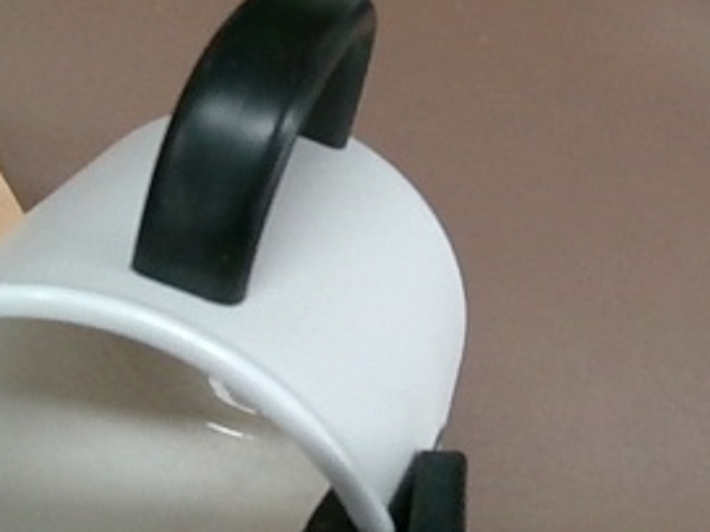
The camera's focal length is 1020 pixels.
| range to the cup located at (113,439) | 8.6 in. |
| viewer distance to the surface at (656,468) | 21.9 in. |
| the surface at (110,264) z distance from camera | 5.5 in. |
